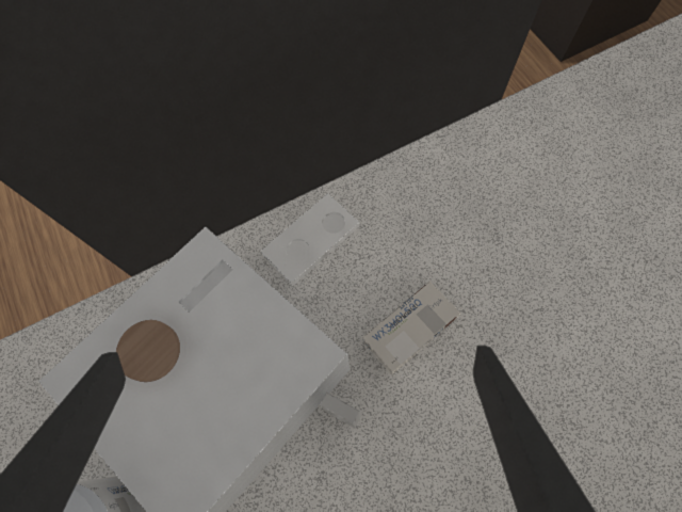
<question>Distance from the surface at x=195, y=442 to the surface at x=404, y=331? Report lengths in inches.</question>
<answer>6.7</answer>
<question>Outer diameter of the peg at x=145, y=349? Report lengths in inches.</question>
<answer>1.6</answer>
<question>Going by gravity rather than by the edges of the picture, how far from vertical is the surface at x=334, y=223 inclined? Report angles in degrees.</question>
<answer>90</answer>
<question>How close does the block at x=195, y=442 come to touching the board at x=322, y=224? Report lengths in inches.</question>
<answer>0.8</answer>
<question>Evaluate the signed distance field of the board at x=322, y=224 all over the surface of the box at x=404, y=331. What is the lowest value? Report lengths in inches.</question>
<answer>2.9</answer>
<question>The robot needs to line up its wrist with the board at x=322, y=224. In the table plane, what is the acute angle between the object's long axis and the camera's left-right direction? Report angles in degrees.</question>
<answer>44</answer>
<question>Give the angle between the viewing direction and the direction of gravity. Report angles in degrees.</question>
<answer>22</answer>
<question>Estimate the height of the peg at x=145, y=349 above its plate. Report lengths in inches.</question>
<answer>0.3</answer>
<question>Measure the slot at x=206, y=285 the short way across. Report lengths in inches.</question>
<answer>0.5</answer>
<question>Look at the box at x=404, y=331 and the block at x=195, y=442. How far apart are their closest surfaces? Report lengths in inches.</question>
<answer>0.9</answer>
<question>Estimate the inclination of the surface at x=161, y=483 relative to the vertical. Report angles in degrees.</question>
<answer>90</answer>
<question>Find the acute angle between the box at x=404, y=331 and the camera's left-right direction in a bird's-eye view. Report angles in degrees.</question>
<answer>39</answer>
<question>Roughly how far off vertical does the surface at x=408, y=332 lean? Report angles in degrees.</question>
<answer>90</answer>
